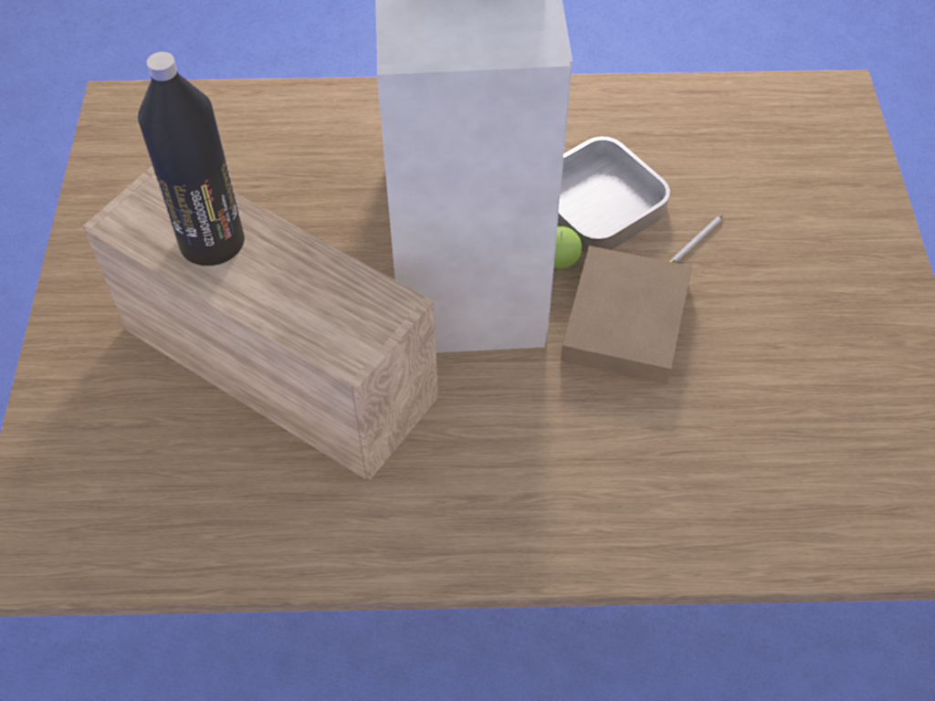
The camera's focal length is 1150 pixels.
| distance from the pencil at (696, 239) to the tray at (609, 193) | 17 cm. |
| the bottle at (190, 165) distance from viewpoint | 137 cm. |
| the box at (626, 315) camera range | 171 cm. |
| sensor-to-pencil at (696, 239) distance | 184 cm. |
| depth reading for the tray at (609, 193) | 190 cm. |
| measured depth of pixel (655, 329) | 170 cm. |
